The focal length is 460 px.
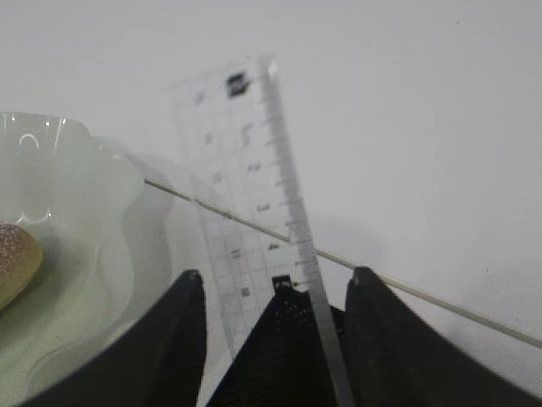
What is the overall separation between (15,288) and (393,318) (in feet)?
0.741

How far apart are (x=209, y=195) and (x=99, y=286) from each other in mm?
91

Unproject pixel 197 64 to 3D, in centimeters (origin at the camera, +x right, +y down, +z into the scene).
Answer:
(-6.6, -12.6, 41.6)

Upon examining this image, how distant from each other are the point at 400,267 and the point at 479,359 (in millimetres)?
60

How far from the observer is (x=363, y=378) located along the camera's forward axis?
10.6cm

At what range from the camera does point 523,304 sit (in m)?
0.243

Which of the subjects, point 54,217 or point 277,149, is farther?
point 277,149

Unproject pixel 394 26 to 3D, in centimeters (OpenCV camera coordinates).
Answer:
(11.5, -16.5, 42.5)

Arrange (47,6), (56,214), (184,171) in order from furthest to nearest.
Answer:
(47,6), (184,171), (56,214)

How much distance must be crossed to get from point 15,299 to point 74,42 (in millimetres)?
292

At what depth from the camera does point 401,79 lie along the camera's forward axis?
1.226 feet

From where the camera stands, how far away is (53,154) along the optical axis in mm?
294

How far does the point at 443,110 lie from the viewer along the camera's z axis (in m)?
0.345

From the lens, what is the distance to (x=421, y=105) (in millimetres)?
351

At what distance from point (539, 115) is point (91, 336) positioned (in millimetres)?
328

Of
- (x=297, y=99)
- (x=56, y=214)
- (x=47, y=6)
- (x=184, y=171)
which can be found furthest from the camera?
(x=47, y=6)

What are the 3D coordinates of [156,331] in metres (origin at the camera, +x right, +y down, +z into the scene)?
(-0.021, 0.024, 0.087)

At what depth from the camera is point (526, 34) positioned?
0.396 m

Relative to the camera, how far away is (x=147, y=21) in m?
0.475

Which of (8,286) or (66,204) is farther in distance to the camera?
(66,204)

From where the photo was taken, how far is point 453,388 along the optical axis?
0.228 feet

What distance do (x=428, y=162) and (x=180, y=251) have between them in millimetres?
175

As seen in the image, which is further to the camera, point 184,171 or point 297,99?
point 297,99
